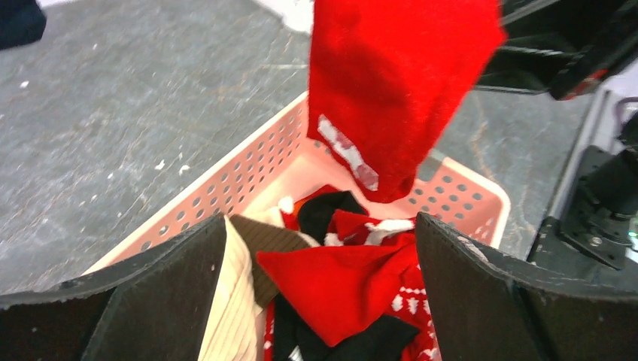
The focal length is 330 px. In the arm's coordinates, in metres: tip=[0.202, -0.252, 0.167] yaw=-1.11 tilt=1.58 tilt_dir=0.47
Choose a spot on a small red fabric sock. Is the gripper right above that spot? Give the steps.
Small red fabric sock: at (402, 52)
Where the gripper would land: (301, 305)
Gap right in the image ≈ 0.024 m
Gap up in the image ≈ 0.040 m
Image right, in the arm's axes = (cos(yaw), sin(yaw)) = (cos(-1.11), sin(-1.11)) = (0.445, -0.896)
Image up, in the arm's axes = (-sin(yaw), cos(yaw)) = (0.896, 0.445)
Move = gap right · image right + gap up · image up = 0.024 · (0.445, -0.896) + 0.040 · (0.896, 0.445) = (0.047, -0.004) m
Target = tip + move = (0.202, -0.252) + (0.047, -0.004) = (0.249, -0.256) m
Length of the move = √(0.047² + (-0.004)²) = 0.047 m
Lined up (within 0.02 m)? 0.047 ≥ 0.02, so no
